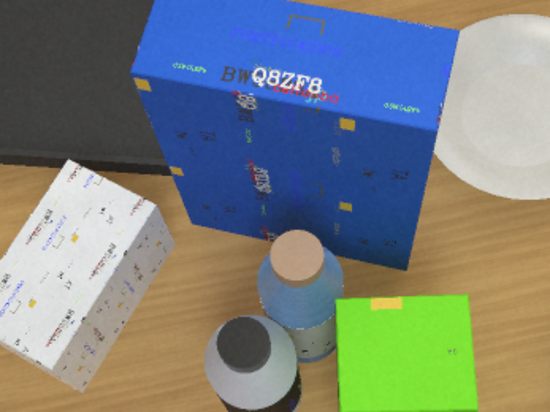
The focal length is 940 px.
Prompt: What is the depth separation between the point at [466, 374] and the plate at pixel [531, 108], the farther of the two? Measure in centimetres. Round it. Say it as you would aloud.
Response: Nineteen centimetres

Prompt: Measure the plate at pixel [531, 108] to the bottle at pixel [254, 371], straight line. Measure in centimetres. Round it. Say it as you would aloud.
Response: Thirty-two centimetres

Prompt: Work out how far the box at pixel [73, 274] is from the camera's viewpoint. Measure in centimetres. Round it. Say it as you would aloud.
Response: Sixty-one centimetres

Prompt: What's the distance to the point at [344, 171] from the camera position? Measure in centimetres. Round it. Say it as you would aloud.
Response: Fifty-five centimetres

Prompt: At what distance from the camera does the bottle at pixel [254, 371] appear? Measure in centimetres. Round it. Say it as you would aloud.
Response: Fifty-three centimetres

Prompt: What's the distance from my viewpoint to the point at [32, 157]? Measure in centimetres. Round it. Say it as you would aloud.
Response: Seventy-two centimetres

Prompt: Guess how far the point at [344, 358] is from the lens. Measure in centimetres. Round it. Say it as you would aloud.
Response: Fifty-three centimetres

